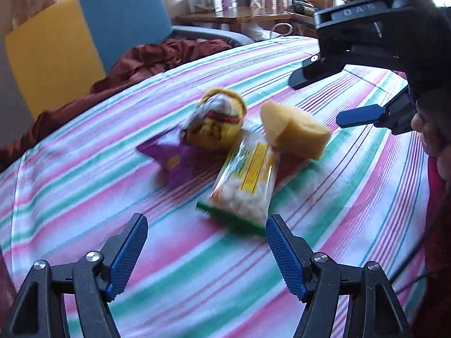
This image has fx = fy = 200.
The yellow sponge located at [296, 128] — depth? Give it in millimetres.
157 mm.
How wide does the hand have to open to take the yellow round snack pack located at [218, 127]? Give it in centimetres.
5.1 cm.
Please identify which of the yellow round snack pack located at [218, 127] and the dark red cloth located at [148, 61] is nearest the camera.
The yellow round snack pack.
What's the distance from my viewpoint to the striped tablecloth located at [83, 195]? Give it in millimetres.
195 mm.
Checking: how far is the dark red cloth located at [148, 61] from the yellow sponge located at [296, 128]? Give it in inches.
19.8 in.
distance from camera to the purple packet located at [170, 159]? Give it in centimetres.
18.1 cm.
